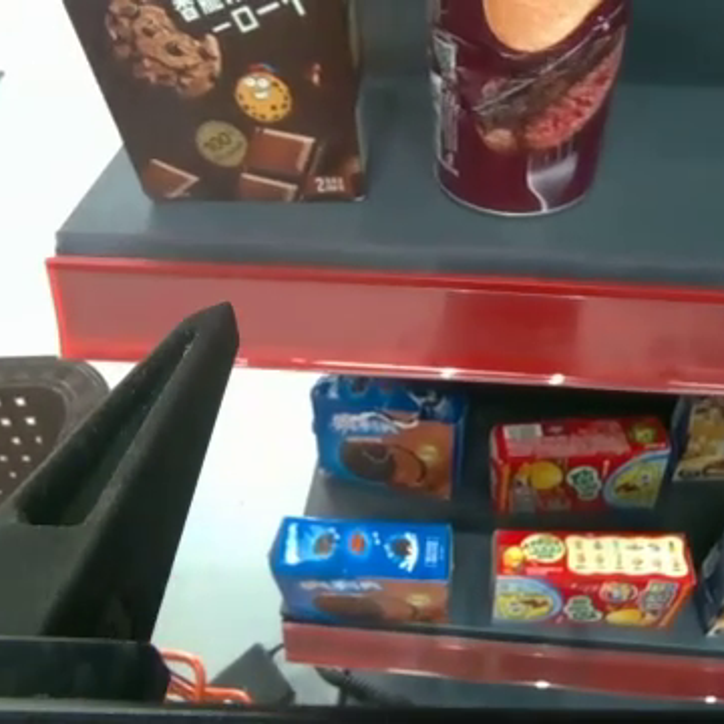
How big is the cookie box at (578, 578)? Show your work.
Real size ~ 15.1 cm
Edge pixels: (495, 577), (694, 581)
Size in pixels = sqrt((694 - 495)**2 + (581 - 577)**2) = 199 px
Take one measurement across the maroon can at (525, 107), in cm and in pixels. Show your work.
Real size ~ 6.1 cm
Edge pixels: (435, 107), (608, 107)
Size in pixels = 608 - 435 = 173 px
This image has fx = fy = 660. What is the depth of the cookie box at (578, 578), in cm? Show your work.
Depth = focal length * real size / size in pixels = 660 * 15.1 / 199 = 50.1 cm
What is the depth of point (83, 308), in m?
0.253
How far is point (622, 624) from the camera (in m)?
0.546
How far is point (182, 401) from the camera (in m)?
0.101
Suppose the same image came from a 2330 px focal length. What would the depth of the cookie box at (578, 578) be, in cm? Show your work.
Depth = focal length * real size / size in pixels = 2330 * 15.1 / 199 = 176.8 cm
